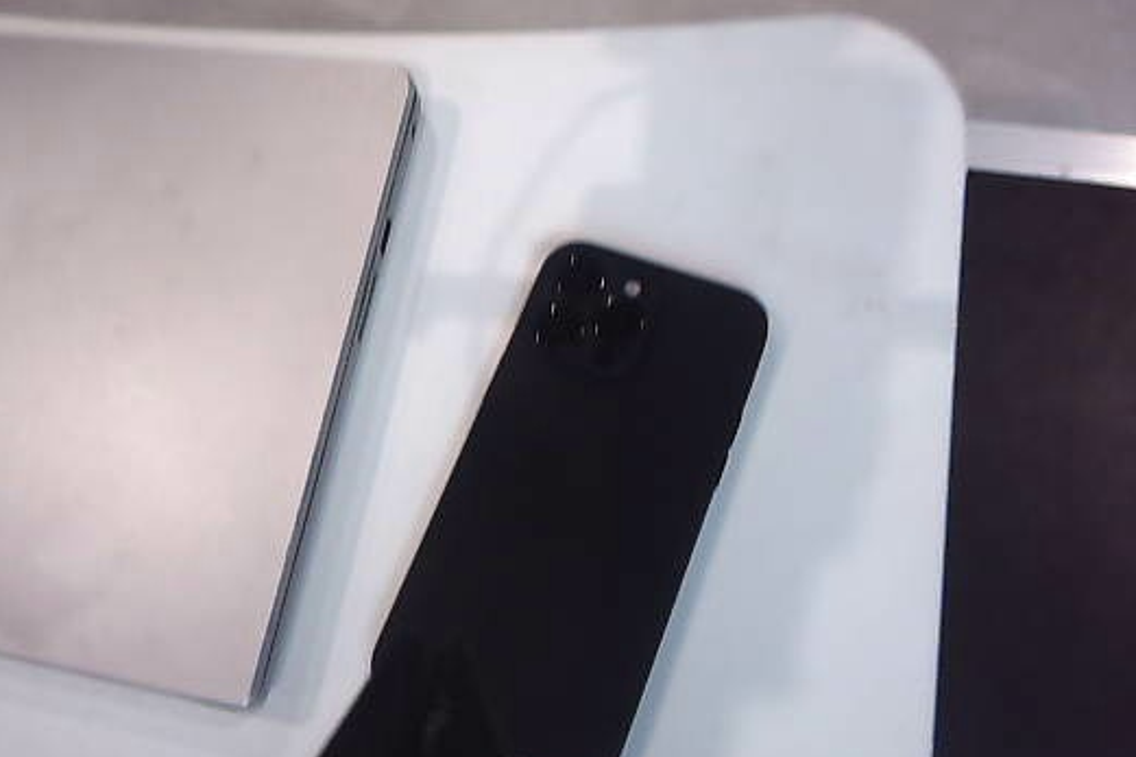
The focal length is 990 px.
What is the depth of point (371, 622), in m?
0.316
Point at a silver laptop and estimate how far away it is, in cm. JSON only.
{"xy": [101, 251], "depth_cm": 36.3}
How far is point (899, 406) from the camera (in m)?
0.314
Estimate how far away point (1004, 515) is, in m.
0.432
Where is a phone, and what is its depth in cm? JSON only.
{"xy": [550, 561], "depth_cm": 30.6}
